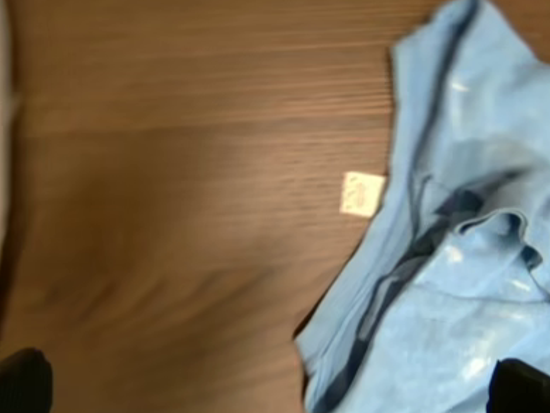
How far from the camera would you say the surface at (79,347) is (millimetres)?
roughly 272 millimetres
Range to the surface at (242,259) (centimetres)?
roughly 28.2 centimetres
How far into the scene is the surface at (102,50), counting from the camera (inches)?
roughly 10.8 inches
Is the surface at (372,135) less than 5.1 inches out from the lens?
no
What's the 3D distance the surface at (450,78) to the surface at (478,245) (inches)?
roughly 4.0 inches
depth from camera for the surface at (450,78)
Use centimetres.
roughly 27.5 centimetres
